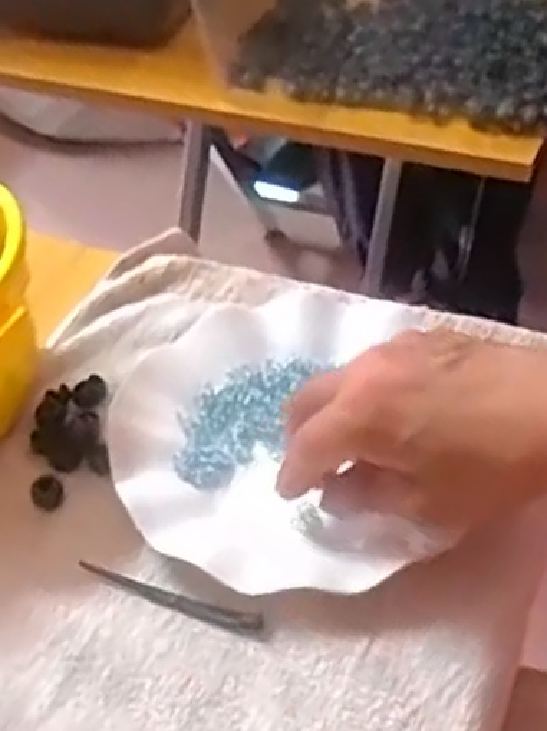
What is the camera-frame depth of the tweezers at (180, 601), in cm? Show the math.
Opposite edges: (83, 570), (264, 624)
True size across the line of sight ~ 8.4 cm
Size in pixels = sqrt((264 - 83)**2 + (624 - 570)**2) = 189 px
Focal length ~ 1060 px
Depth = focal length * true size / size in pixels = 1060 * 8.4 / 189 = 47.1 cm
